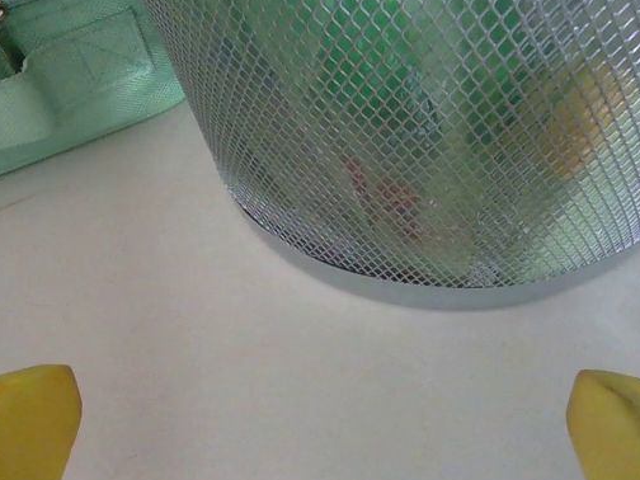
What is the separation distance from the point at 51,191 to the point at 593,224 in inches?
9.30

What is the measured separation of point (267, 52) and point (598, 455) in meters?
0.104

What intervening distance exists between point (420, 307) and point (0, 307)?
0.171 meters

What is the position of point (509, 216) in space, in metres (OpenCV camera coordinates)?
(0.050, -0.006, 0.131)

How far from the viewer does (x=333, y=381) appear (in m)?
0.172

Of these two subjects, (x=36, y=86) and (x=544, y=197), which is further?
(x=36, y=86)

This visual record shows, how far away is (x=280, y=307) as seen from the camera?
19.1cm

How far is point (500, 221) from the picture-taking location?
5.24 inches

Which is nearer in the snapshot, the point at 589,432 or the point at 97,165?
the point at 589,432

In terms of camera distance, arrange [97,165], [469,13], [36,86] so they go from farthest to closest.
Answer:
1. [97,165]
2. [36,86]
3. [469,13]

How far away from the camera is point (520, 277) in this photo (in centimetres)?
16.0

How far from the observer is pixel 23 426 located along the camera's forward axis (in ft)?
0.262

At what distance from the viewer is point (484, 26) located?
0.088 meters

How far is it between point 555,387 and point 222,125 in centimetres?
13.5

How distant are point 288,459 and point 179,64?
12.7 cm

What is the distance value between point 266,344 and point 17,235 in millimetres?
136

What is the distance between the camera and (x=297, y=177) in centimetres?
15.1

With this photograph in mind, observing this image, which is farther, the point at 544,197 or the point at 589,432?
the point at 544,197

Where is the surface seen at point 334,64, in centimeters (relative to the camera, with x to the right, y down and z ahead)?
(0.3, -3.9, 10.9)

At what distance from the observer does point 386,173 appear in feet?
0.428

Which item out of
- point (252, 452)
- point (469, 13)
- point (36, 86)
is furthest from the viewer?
point (36, 86)

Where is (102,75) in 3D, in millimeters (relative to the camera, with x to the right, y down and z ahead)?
(-104, -79, 234)

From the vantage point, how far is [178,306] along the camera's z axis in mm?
197
